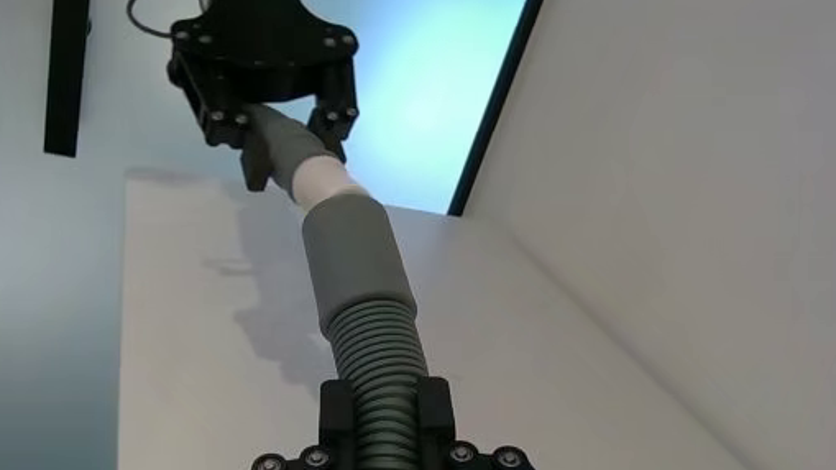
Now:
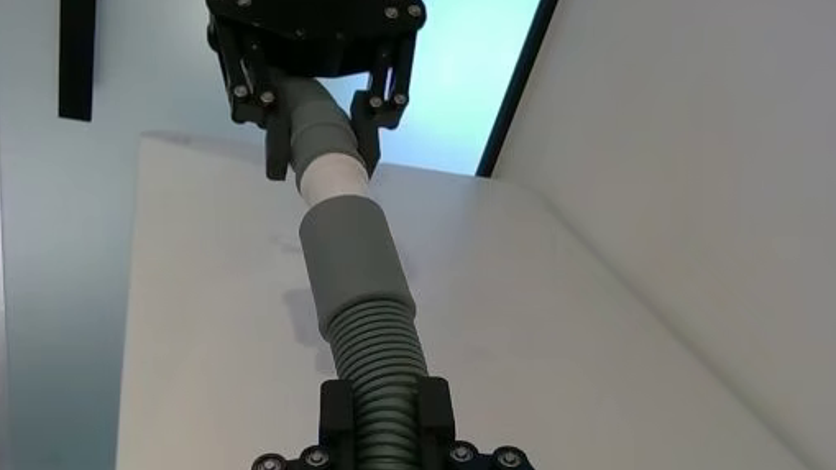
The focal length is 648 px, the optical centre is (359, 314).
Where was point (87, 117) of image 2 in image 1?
[72, 153]
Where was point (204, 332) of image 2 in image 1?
[193, 356]
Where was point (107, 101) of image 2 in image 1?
[93, 138]
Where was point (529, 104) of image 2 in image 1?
[498, 147]
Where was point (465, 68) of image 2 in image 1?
[438, 112]
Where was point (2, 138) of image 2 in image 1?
out of view
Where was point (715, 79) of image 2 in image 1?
[670, 125]
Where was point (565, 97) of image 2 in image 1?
[533, 141]
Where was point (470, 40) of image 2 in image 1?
[442, 86]
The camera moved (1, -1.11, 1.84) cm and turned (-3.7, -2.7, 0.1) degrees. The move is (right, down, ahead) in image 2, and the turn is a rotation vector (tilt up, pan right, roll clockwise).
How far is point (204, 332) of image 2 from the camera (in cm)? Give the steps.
In image 1: (193, 356)
Lens distortion: small
Without the rotation = (193, 356) rotated by (3.7, 2.7, -0.1) degrees = (226, 314)
Parallax in x = 226 - 204 = 22 px
Pixels from centre = 226 - 359 = -133 px
Depth = (focal length × move right - pixels from centre × move ahead) / parallax = (648 × 1 - (-133) × 1.84) / 22 = (648 - (-244.72)) / 22 = 892.72 / 22 = 40.6 cm
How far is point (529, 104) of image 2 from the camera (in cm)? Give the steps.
In image 1: (498, 147)
Lens distortion: small
Without the rotation = (498, 147) rotated by (3.7, 2.7, -0.1) degrees = (533, 99)
Parallax in y = 99 - 104 = -5 px, too small to triangulate
Estimated depth ≈ 84.6 cm
